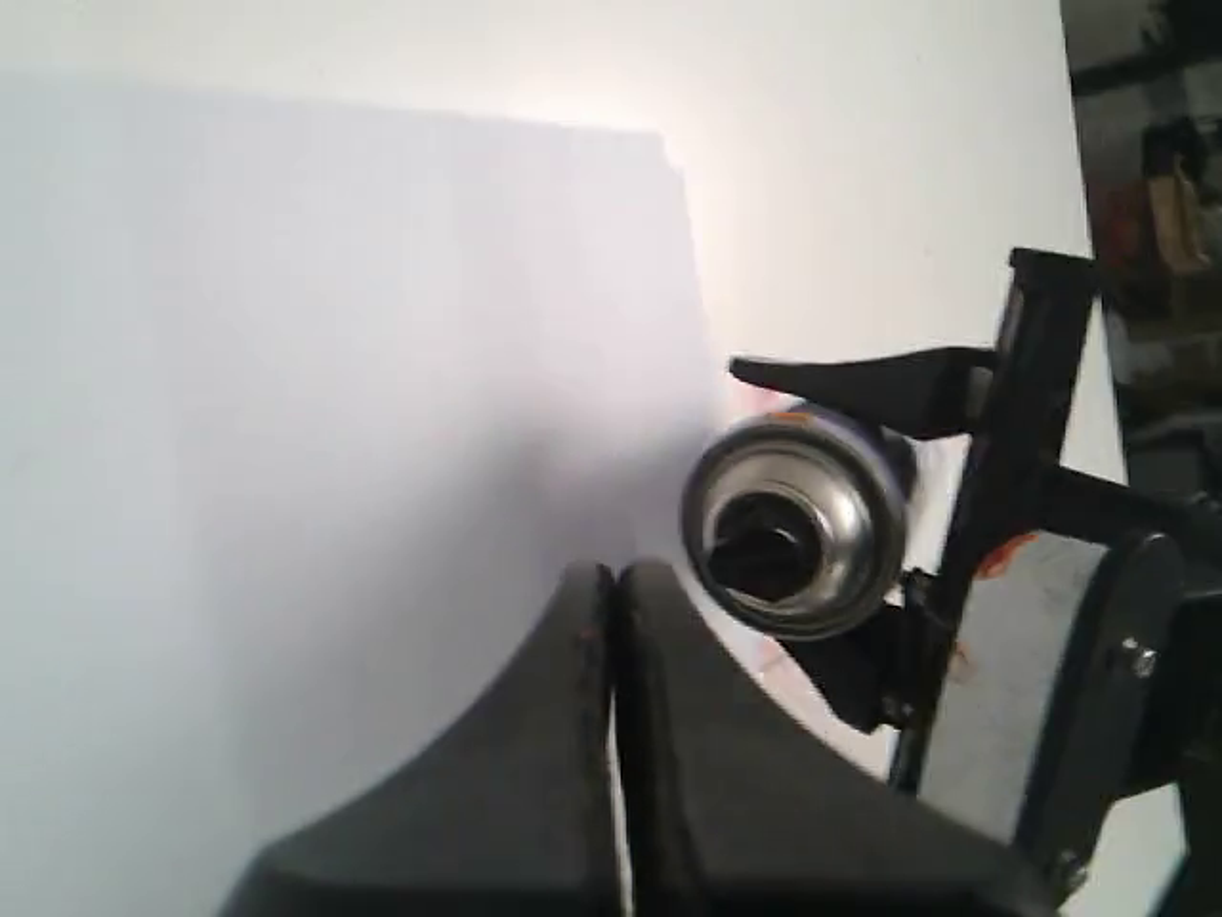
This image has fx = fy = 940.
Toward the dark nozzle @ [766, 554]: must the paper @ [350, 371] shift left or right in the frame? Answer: right
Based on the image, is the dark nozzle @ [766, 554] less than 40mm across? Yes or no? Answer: yes
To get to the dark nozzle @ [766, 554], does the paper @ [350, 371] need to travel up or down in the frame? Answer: down
